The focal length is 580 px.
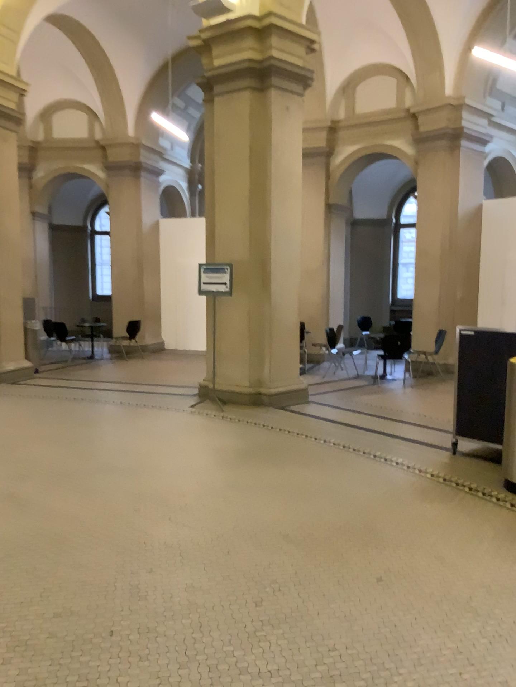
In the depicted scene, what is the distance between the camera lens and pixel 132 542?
11.2 feet

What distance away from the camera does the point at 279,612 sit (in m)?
2.71

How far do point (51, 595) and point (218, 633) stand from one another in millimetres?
884

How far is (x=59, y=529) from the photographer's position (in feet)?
11.7

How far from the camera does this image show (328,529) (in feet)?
11.9

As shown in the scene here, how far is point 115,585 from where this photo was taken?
115 inches

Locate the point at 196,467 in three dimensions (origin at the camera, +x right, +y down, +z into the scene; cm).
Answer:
(-52, 104, 480)

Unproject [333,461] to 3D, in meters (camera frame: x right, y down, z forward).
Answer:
(0.64, 1.03, 4.96)

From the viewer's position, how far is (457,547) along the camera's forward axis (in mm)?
3371

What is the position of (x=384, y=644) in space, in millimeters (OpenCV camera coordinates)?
(540, 1308, 2492)

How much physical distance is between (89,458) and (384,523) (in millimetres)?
2575

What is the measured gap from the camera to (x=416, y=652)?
2.44m

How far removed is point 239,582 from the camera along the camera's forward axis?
2.97 meters

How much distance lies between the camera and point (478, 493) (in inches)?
166
